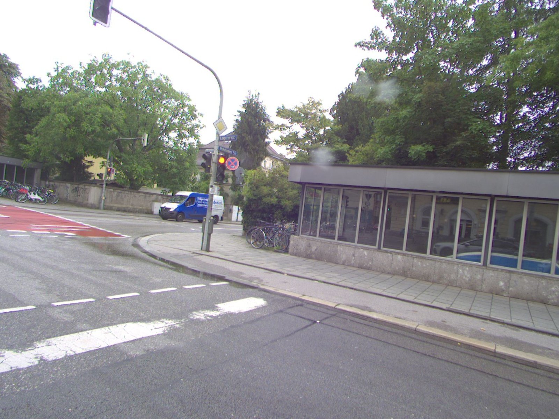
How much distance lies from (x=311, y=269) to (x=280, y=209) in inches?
316

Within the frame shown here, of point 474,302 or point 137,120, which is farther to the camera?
point 137,120

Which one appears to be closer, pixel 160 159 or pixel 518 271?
pixel 518 271

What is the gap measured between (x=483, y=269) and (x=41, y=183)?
3589 centimetres

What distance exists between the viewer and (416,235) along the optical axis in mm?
13403

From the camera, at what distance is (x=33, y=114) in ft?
110

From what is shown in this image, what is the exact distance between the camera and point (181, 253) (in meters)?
10.4

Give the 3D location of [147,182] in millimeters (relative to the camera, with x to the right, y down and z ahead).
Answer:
(-11876, -2362, 32023)

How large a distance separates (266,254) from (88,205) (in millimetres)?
22376

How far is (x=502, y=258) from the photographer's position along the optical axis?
8710mm

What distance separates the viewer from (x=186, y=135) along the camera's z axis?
113ft

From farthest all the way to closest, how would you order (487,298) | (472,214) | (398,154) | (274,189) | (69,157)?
(69,157) > (274,189) > (398,154) > (472,214) > (487,298)

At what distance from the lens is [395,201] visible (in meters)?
14.0

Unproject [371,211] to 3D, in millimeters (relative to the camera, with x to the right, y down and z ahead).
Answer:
(3929, 66, 14498)

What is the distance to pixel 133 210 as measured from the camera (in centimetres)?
3077

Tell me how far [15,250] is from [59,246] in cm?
116

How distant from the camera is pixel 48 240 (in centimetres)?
998

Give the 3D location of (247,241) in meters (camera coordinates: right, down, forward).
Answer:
(-1.42, 1.38, 15.55)

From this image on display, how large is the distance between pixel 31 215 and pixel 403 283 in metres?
16.8

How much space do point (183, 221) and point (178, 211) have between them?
913mm

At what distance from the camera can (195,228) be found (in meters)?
21.7

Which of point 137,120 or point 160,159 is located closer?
point 137,120

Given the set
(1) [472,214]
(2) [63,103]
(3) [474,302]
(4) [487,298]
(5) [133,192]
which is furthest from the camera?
(5) [133,192]
